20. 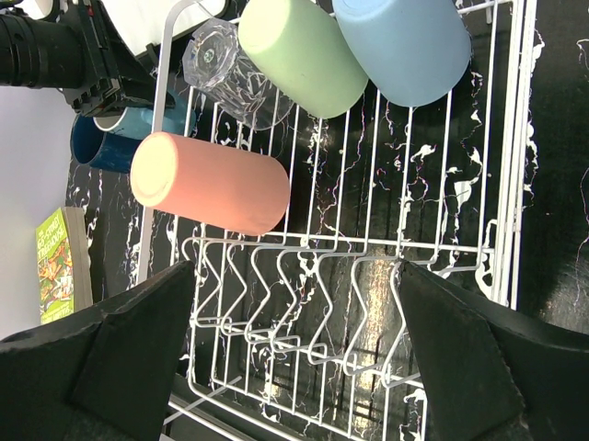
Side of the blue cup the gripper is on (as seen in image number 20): right
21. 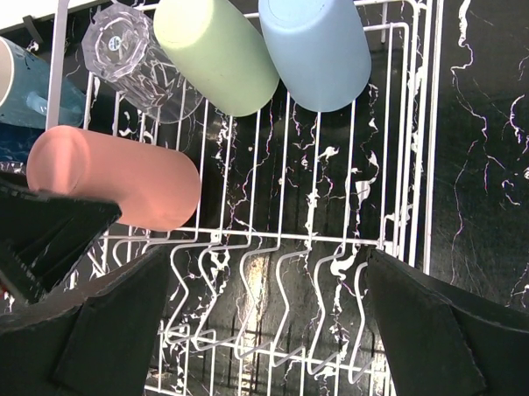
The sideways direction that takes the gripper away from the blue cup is right.
